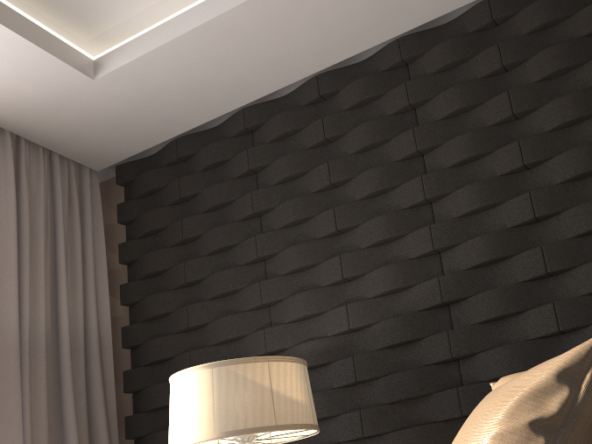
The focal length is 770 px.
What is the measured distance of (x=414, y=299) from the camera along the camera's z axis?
2.78 m

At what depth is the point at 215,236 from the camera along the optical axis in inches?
135

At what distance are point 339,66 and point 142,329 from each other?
4.77 feet

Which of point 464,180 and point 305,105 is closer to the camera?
point 464,180

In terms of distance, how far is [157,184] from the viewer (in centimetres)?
374

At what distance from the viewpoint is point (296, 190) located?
3.26 meters

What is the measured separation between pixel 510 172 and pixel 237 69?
1213 millimetres

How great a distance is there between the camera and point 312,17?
2.93 metres

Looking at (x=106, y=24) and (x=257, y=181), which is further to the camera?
(x=257, y=181)

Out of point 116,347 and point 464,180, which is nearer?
point 464,180

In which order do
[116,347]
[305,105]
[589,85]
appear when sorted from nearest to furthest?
1. [589,85]
2. [305,105]
3. [116,347]

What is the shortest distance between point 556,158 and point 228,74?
1.40 meters

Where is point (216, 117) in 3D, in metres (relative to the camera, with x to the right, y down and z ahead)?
(-0.36, -0.48, 3.72)

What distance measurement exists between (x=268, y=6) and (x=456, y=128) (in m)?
0.81

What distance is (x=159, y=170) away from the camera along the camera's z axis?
3755mm

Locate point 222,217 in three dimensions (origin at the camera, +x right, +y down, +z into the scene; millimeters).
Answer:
(-314, -18, 3482)

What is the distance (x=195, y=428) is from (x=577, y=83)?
1685 mm

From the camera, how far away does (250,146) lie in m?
3.49

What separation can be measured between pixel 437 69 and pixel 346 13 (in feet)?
1.31

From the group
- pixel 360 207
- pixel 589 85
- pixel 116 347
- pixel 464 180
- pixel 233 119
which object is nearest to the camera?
pixel 589 85

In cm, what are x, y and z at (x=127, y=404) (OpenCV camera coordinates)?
(-74, 82, 365)

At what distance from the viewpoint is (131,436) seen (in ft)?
11.4

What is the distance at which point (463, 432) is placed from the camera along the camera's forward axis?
4.86 feet
